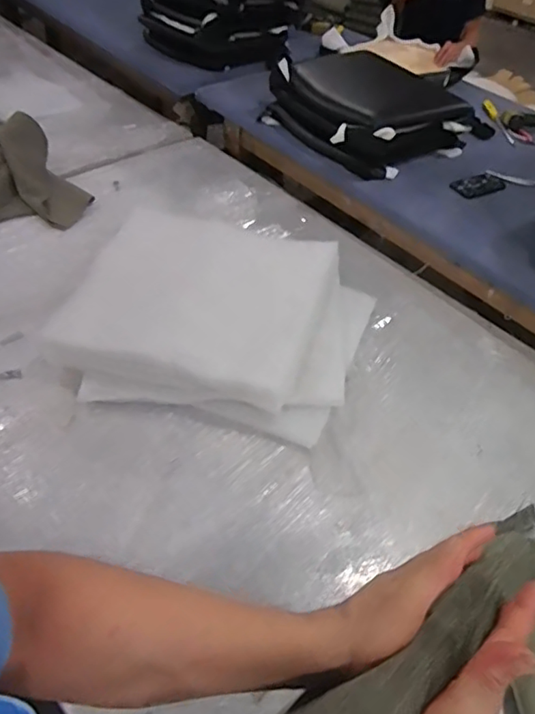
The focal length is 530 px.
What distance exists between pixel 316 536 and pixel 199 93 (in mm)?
1581

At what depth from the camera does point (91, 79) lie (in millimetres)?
2089

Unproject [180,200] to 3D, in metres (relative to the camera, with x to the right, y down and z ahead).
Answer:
(-0.251, -0.452, 1.522)

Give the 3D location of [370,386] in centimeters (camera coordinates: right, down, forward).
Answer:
(22.6, 6.5, 115.9)

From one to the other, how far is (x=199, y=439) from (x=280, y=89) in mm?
1106

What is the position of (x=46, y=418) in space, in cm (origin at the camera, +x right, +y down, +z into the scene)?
(-43.4, 12.1, 103.8)

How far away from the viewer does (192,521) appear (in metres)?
0.92

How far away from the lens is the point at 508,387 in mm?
1206

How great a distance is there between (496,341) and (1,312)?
3.872ft

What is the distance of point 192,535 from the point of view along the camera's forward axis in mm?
900

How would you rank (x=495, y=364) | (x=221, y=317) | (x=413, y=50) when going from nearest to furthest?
(x=221, y=317) < (x=495, y=364) < (x=413, y=50)

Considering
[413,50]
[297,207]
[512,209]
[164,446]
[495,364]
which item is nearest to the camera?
[164,446]

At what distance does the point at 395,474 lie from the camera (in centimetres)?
103.0

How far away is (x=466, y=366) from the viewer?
1244 mm

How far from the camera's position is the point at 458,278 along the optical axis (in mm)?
1409

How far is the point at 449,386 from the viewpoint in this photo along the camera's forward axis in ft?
3.93

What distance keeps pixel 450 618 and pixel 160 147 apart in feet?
5.86

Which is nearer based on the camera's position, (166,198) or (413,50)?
(166,198)

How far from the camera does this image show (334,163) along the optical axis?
5.361 feet

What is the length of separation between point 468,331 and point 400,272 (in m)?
0.24

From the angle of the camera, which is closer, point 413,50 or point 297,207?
point 297,207

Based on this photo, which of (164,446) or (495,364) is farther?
(495,364)

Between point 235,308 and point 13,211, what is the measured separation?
80.2cm
